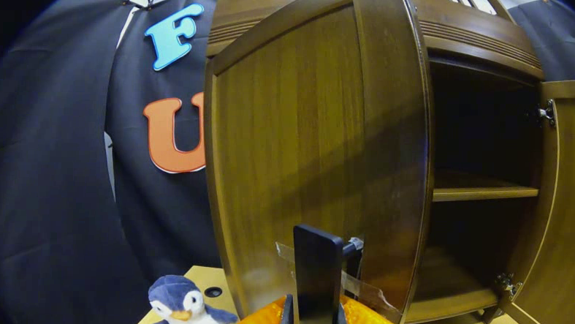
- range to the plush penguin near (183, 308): 288 mm
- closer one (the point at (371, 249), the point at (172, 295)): the point at (371, 249)
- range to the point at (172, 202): 736 mm
